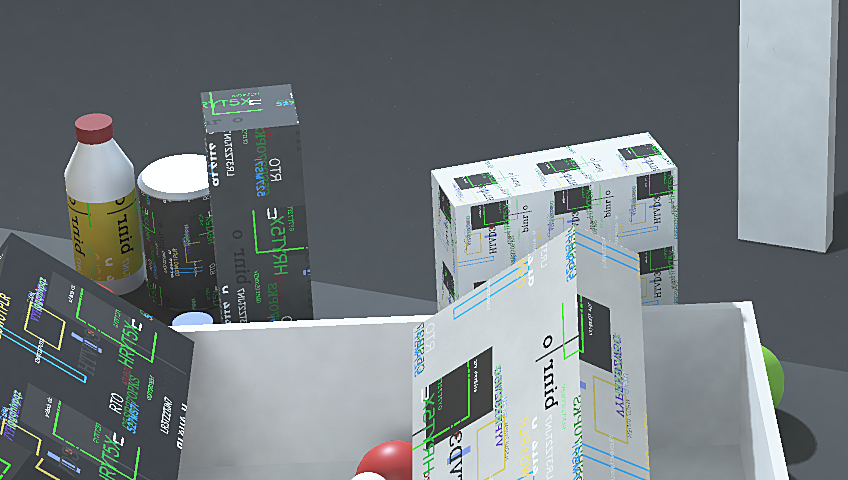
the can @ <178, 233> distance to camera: 2.35 metres
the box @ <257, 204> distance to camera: 2.23 metres
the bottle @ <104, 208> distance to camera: 2.38 metres
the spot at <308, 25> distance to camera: 4.94 metres
